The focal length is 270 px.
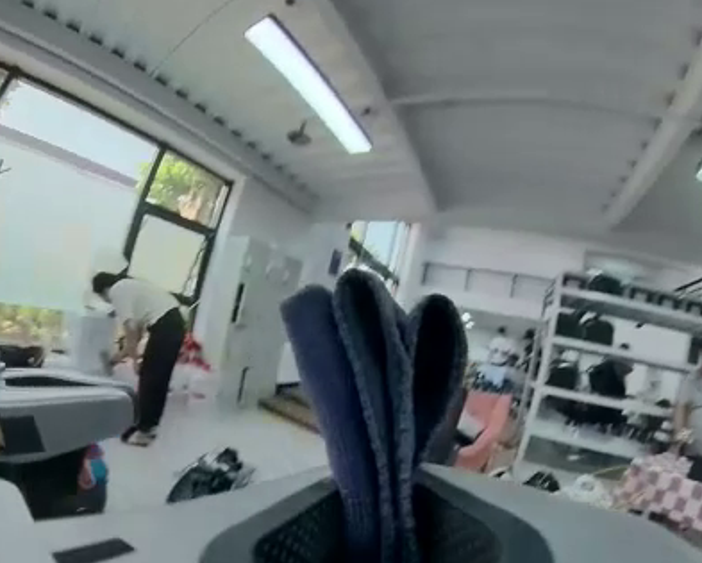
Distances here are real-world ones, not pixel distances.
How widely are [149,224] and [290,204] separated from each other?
187.5cm

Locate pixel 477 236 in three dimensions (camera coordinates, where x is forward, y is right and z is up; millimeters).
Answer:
(7471, 3696, 1407)

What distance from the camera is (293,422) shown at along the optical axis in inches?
103.27

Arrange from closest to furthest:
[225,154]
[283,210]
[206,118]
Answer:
[206,118]
[225,154]
[283,210]

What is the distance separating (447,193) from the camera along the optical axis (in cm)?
307.1

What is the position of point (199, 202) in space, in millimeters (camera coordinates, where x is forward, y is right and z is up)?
(3057, -1812, 977)

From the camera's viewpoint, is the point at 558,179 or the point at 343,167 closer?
the point at 558,179

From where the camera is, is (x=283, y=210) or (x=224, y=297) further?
(x=283, y=210)

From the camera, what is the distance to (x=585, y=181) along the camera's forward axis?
1.94m

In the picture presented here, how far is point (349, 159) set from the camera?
9.639 feet

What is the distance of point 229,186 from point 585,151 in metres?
3.74

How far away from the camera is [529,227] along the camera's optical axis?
2.61 m

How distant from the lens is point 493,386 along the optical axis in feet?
11.67

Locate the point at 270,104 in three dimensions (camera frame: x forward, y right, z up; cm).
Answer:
(228.9, -74.5, 162.9)

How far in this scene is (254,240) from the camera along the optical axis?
2.90 metres

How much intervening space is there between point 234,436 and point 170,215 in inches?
95.00

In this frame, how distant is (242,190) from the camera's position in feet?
10.50

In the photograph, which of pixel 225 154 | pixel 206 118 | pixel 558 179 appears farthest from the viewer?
pixel 225 154

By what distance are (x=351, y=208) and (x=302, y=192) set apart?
2.445ft

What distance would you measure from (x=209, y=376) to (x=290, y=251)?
212.0cm

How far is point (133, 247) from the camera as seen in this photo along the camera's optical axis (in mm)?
2393

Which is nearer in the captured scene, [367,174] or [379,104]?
[379,104]

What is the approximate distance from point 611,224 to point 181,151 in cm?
460.8
